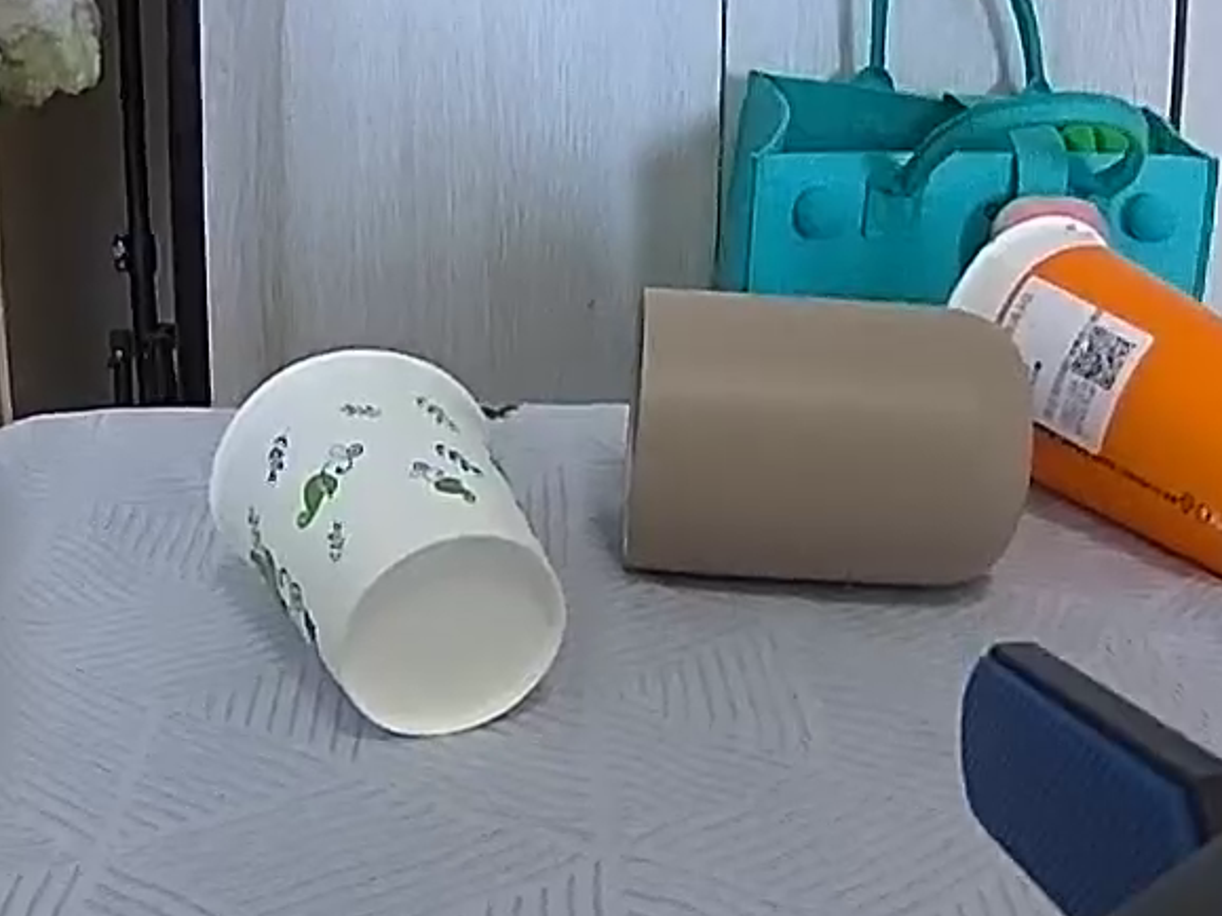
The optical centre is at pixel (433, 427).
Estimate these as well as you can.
(1) Assuming the axes x right, y down, z forward, what is the location of the tan cup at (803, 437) in inches relative to the camera?
Solution: [3.6, 1.5, 15.1]
